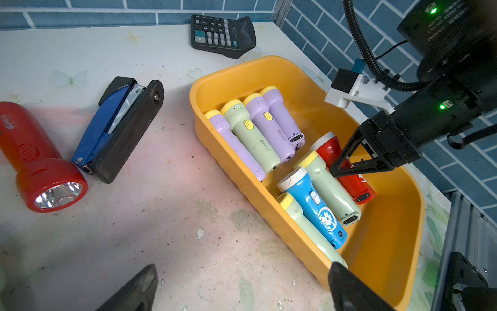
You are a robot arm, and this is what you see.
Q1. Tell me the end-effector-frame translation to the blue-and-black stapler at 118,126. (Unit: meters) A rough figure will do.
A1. Shift 0.15 m left, 0.03 m up and 0.15 m forward.

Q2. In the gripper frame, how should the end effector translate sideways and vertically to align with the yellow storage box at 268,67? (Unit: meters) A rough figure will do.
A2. In gripper coordinates, pointing the fingers straight at the yellow storage box at 268,67 calls for a shift of 0.05 m right and 0.10 m up.

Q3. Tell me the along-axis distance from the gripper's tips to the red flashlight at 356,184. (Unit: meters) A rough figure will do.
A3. Around 0.18 m forward.

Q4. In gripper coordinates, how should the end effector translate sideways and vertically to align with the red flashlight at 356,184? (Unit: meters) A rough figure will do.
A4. Aligning the claw with the red flashlight at 356,184 in gripper coordinates takes 0.19 m right and 0.07 m down.

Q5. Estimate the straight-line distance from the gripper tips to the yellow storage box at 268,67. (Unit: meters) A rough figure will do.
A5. The fingertips are 0.33 m from the yellow storage box at 268,67.

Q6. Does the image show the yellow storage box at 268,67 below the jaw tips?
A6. No.

